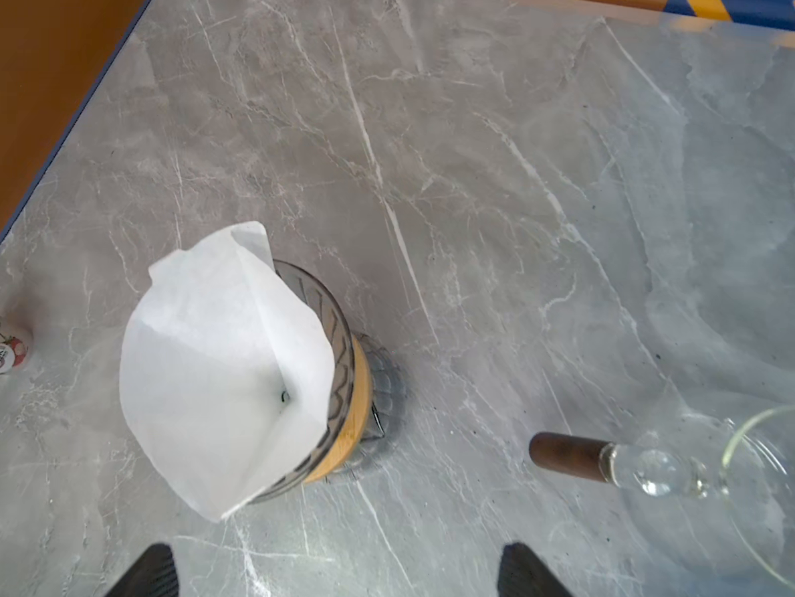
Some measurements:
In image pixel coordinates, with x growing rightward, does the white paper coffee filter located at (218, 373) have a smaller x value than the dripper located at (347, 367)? yes
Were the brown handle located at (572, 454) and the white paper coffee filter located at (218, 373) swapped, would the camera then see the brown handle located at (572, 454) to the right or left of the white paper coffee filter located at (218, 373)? left
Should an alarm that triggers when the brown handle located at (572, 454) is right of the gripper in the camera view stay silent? no
